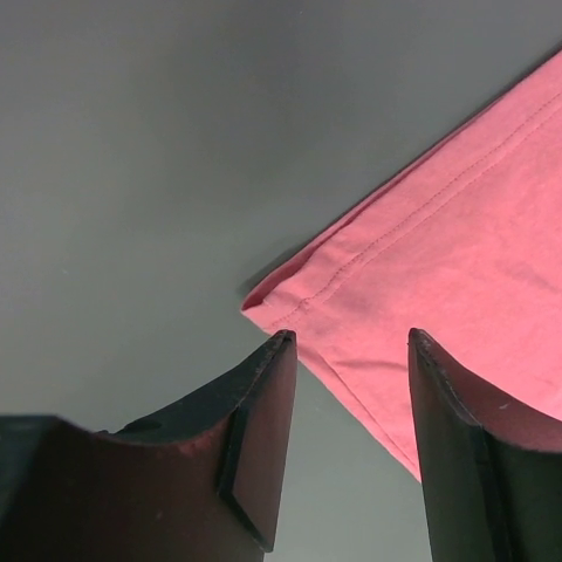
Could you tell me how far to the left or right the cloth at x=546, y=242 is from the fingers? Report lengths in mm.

Right: 92 mm.

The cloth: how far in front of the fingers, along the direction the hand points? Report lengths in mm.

~73 mm.

